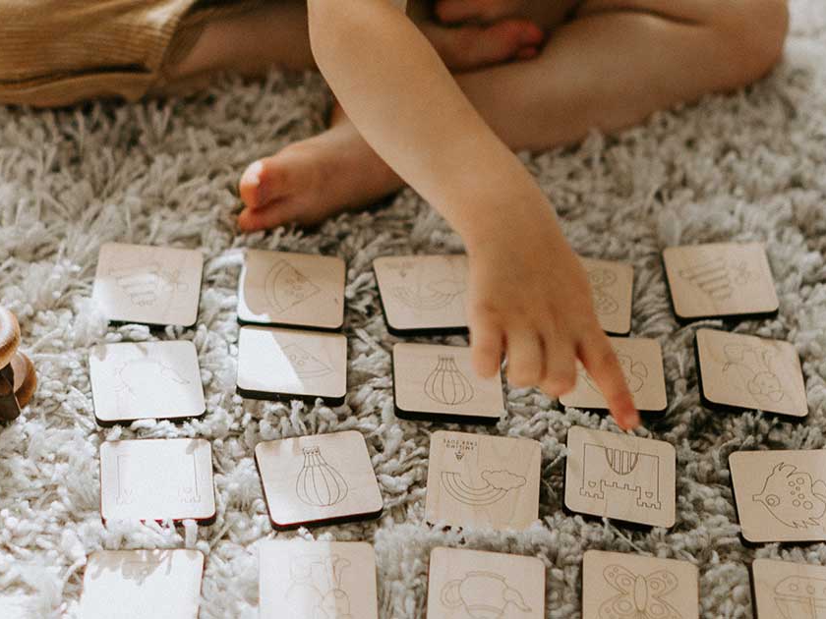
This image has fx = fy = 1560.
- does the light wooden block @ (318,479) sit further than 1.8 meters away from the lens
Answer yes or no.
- no
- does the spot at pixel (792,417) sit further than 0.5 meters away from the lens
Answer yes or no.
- yes
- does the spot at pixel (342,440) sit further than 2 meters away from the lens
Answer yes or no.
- no
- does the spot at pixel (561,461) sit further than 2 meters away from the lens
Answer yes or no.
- no
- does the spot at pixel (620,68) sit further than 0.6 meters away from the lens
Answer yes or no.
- yes
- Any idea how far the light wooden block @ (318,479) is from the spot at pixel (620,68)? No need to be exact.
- ~33 centimeters
